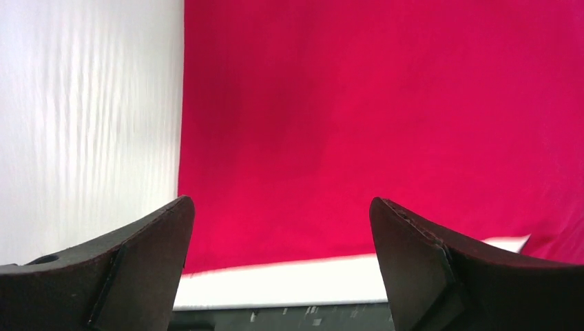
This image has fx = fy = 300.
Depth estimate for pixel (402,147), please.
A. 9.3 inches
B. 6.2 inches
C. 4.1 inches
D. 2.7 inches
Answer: A. 9.3 inches
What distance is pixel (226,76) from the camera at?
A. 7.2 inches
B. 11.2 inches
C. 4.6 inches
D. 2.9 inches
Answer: A. 7.2 inches
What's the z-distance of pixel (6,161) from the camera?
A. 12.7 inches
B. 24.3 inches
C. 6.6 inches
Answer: C. 6.6 inches
